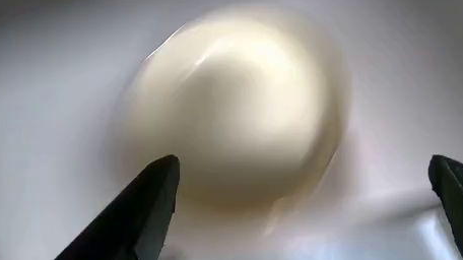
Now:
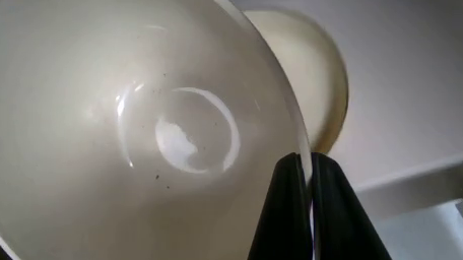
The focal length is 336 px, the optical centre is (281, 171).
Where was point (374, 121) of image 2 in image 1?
[377, 146]
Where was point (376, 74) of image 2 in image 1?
[381, 97]
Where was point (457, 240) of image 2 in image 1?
[435, 257]
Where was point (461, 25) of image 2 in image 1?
out of view
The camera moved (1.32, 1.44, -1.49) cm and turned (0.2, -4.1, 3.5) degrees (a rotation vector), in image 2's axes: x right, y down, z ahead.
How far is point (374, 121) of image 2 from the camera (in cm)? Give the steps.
Match in image 1: (377, 146)
Lens distortion: small
Corrected for the turn = (377, 146) rotated by (-0.2, 4.1, -3.5) degrees = (402, 140)
Disparity in x = 402 - 374 = 28 px
Pixels from centre = 402 - 281 = 121 px
Depth = (focal length · move right - pixels from centre · move ahead) / disparity = (336 · 1.32 - 121 · (-1.49)) / 28 = (443.52 - (-180.29)) / 28 = 623.81 / 28 = 22.3 cm
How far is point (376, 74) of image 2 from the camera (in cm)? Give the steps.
Match in image 1: (381, 97)
Lens distortion: small
Corrected for the turn = (381, 97) rotated by (-0.2, 4.1, -3.5) degrees = (403, 90)
Disparity in x = 403 - 376 = 27 px
Pixels from centre = 403 - 281 = 122 px
Depth = (focal length · move right - pixels from centre · move ahead) / disparity = (336 · 1.32 - 122 · (-1.49)) / 27 = (443.52 - (-181.78)) / 27 = 625.3 / 27 = 23.2 cm
